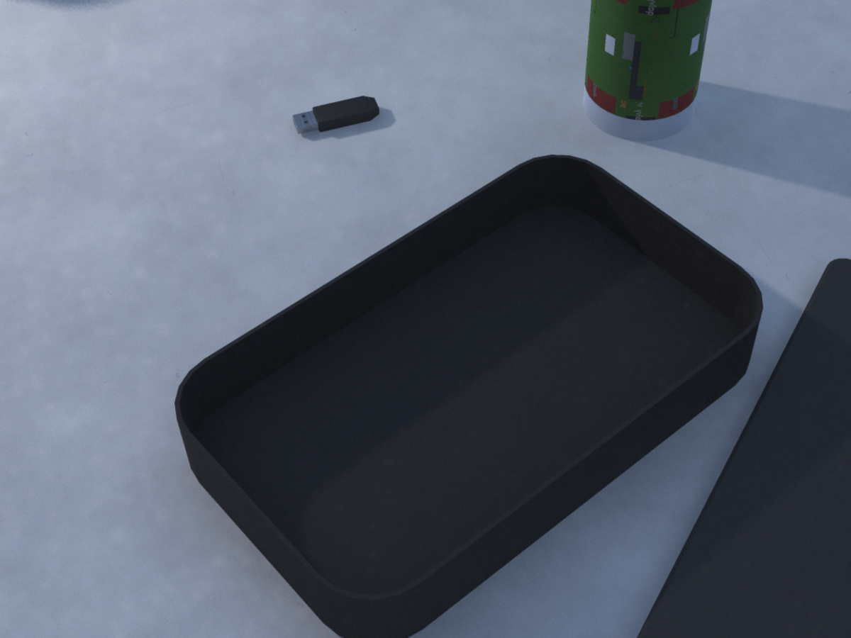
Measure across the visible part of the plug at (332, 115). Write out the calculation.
True span ≈ 4.8 cm
Edges: (294, 124), (377, 105)
Apparent span = √((377 - 294)² + (124 - 105)²) = 85 px
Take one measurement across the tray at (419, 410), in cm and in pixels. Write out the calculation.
True span ≈ 25.1 cm
Edges: (252, 542), (668, 216)
Apparent span = √((668 - 252)² + (542 - 216)²) = 529 px
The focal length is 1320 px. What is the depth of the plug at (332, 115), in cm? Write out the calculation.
Distance = focal length · true span / apparent span = 1320 · 4.8 / 85 = 74.5 cm
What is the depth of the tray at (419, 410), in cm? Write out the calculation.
Distance = focal length · true span / apparent span = 1320 · 25.1 / 529 = 62.6 cm
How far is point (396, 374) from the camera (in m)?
0.62
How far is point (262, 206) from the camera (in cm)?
69.8
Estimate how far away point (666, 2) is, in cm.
65.4
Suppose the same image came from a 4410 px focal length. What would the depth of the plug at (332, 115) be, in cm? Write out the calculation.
Distance = focal length · true span / apparent span = 4410 · 4.8 / 85 = 249.0 cm
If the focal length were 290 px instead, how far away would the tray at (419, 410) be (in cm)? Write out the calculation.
Distance = focal length · true span / apparent span = 290 · 25.1 / 529 = 13.8 cm
